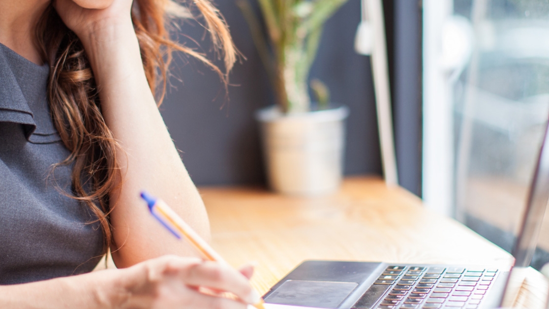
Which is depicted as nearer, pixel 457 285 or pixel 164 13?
pixel 457 285

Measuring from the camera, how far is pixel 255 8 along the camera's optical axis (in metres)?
1.88

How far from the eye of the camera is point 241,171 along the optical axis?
6.44 ft

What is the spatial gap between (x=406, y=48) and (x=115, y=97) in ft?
3.45

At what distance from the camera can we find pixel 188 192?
107 cm

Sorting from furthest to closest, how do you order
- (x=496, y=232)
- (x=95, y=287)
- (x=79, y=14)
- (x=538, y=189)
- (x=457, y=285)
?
(x=496, y=232)
(x=79, y=14)
(x=457, y=285)
(x=95, y=287)
(x=538, y=189)

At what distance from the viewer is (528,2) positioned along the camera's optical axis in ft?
4.81

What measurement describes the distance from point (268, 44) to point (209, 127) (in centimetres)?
28

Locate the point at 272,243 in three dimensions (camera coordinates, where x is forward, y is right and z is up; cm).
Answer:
(137, 0, -17)

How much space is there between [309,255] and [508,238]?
1.84 ft

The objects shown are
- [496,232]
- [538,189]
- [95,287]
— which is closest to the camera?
[538,189]

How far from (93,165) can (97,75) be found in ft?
0.51

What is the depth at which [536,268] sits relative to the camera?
1.36 metres

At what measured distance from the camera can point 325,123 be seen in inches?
70.2

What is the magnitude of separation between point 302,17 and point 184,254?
91cm

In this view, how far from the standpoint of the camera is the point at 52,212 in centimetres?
96

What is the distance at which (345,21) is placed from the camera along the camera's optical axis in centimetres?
196

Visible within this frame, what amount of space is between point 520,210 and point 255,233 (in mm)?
565

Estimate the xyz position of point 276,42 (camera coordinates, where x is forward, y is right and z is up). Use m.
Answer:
(1.80, 0.01, 0.29)

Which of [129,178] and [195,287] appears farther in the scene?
[129,178]

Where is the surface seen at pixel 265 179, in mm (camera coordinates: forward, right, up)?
(1953, -25, -68)

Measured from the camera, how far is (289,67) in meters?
1.79
